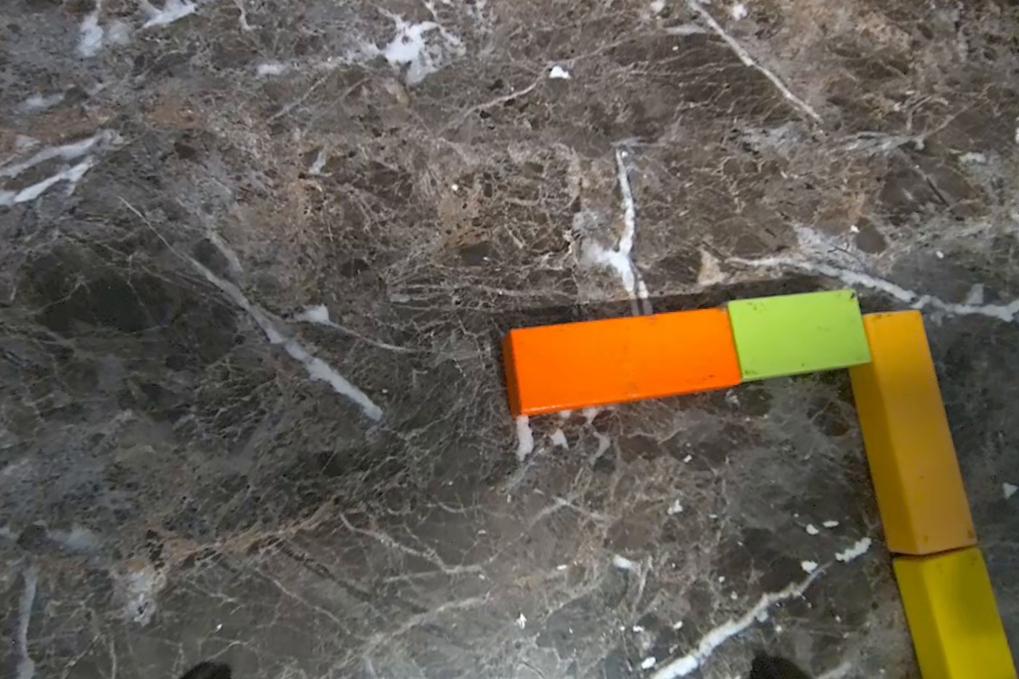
the green bar near x=796, y=336 aperture needed = 2.9 cm
depth reading for the amber bar near x=911, y=431 = 22.8 cm
camera-to-green bar near x=796, y=336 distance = 22.6 cm
depth reading for the top orange bar near x=619, y=358 = 21.0 cm
distance from camera to the yellow bar near x=964, y=678 = 21.3 cm
